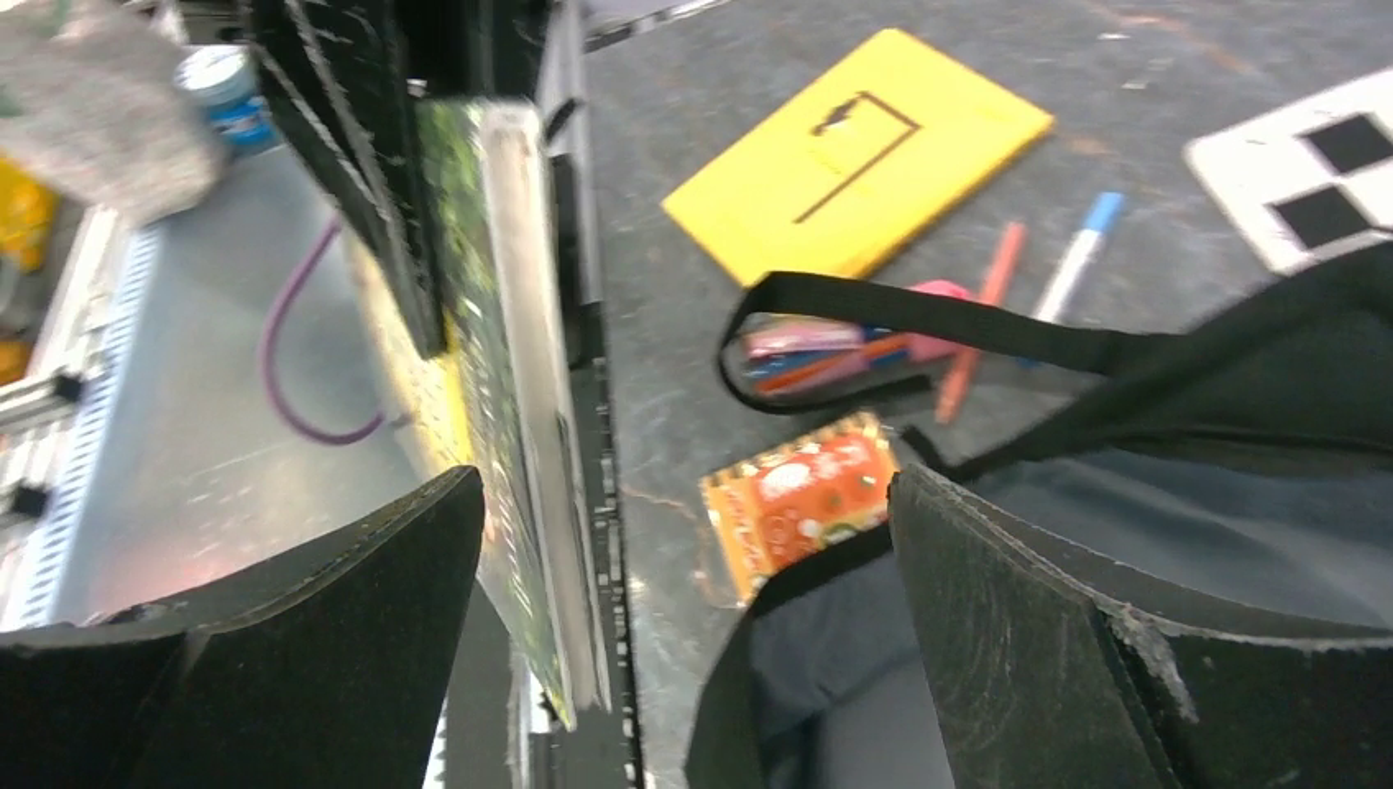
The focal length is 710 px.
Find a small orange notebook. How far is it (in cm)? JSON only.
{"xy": [799, 498], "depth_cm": 39.5}
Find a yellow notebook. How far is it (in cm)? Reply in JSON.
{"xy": [855, 155], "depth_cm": 48.2}
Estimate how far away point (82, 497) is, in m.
0.581
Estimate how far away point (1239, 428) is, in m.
0.304
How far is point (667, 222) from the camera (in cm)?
52.5
